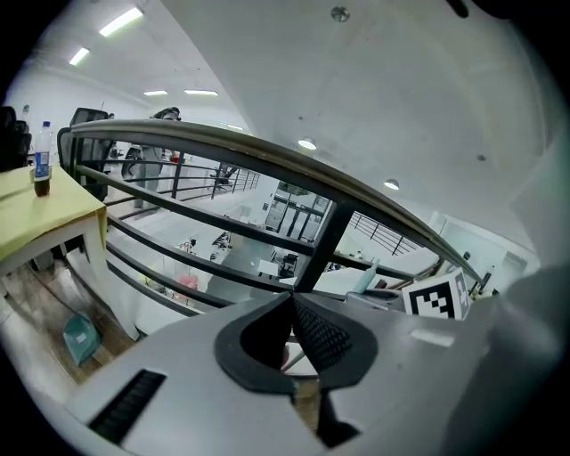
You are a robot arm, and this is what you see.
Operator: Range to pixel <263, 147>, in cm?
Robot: 28.6
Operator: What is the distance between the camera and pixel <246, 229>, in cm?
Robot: 36.6
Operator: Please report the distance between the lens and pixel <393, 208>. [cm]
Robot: 34.8
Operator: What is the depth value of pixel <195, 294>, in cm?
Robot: 45.3
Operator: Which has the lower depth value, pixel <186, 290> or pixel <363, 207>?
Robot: pixel <363, 207>
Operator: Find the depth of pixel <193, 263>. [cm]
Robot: 39.7
